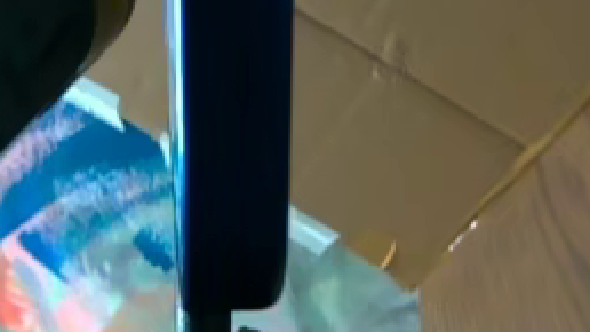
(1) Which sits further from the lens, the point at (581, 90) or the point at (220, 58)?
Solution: The point at (581, 90).
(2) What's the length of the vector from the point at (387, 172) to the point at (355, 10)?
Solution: 19.0 centimetres.
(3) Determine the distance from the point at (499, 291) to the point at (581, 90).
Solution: 21.4 centimetres.
